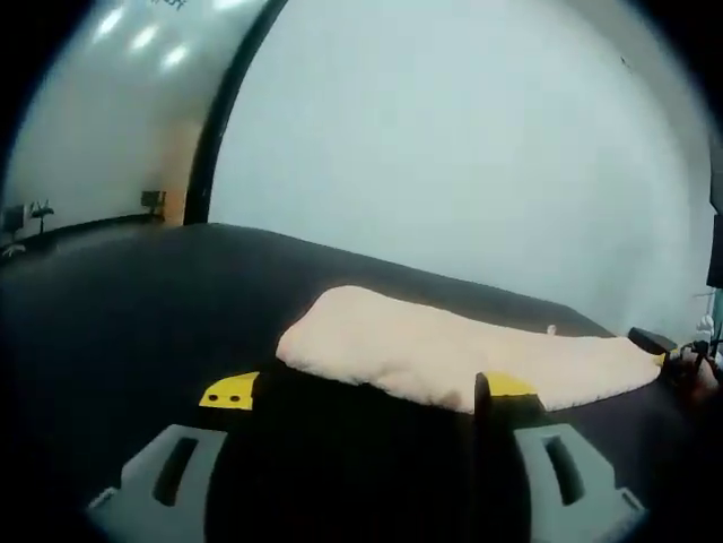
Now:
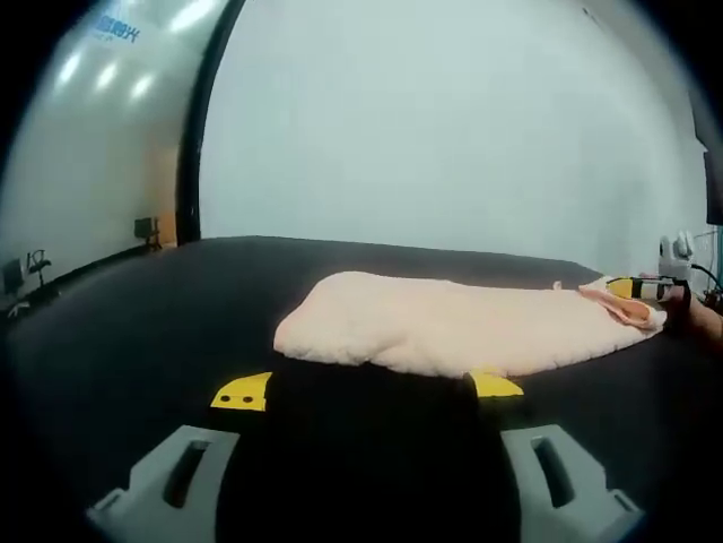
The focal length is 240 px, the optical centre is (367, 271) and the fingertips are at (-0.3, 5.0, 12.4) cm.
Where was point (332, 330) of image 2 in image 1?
[335, 346]
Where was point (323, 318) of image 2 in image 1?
[330, 334]
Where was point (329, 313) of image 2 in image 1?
[336, 330]
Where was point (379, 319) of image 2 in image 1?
[384, 344]
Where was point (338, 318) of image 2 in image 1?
[344, 336]
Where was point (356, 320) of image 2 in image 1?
[359, 340]
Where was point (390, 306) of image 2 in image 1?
[394, 331]
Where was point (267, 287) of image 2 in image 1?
[270, 288]
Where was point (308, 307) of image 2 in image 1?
[313, 318]
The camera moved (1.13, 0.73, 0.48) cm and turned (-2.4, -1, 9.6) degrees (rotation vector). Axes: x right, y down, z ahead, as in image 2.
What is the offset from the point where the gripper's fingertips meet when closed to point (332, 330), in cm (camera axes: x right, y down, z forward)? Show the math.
In image 1: (335, 346)
Lens distortion: small
With the camera's turn undone = (335, 346) rotated by (2.4, 1, -9.6) degrees = (352, 339)
Shift in x = 352 - 332 = 20 px
Pixels from centre = 352 - 367 = -15 px
Depth = (focal length · move right - pixels from centre · move ahead) / shift = (240 · 1.13 - (-15) · 0.48) / 20 = (271.2 - (-7.2)) / 20 = 278.4 / 20 = 13.9 cm
Right of the camera = (x - centre x) · depth / focal length = (332 - 367) · 13.9 / 240 = -2.0 cm
Down from the camera = (y - centre y) · depth / focal length = (330 - 271) · 13.9 / 240 = 3.4 cm
From the fingertips = (right, down, depth) - fingertips = (-2.0, 3.4, 13.9) - (-0.3, 5.0, 12.4) = (-1.7, -1.6, 1.5) cm
Between the fingers? maybe
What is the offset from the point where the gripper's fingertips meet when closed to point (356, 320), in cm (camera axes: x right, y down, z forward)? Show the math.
In image 1: (359, 340)
Lens distortion: small
With the camera's turn undone = (359, 340) rotated by (2.4, 1, -9.6) degrees = (374, 329)
Shift in x = 374 - 356 = 18 px
Pixels from centre = 374 - 367 = 7 px
Depth = (focal length · move right - pixels from centre · move ahead) / shift = (240 · 1.13 - 7 · 0.48) / 18 = (271.2 - 3.36) / 18 = 267.84 / 18 = 14.9 cm
Right of the camera = (x - centre x) · depth / focal length = (356 - 367) · 14.9 / 240 = -0.7 cm
Down from the camera = (y - centre y) · depth / focal length = (320 - 271) · 14.9 / 240 = 3.0 cm
From the fingertips = (right, down, depth) - fingertips = (-0.7, 3.0, 14.9) - (-0.3, 5.0, 12.4) = (-0.4, -2.0, 2.5) cm
Between the fingers? no
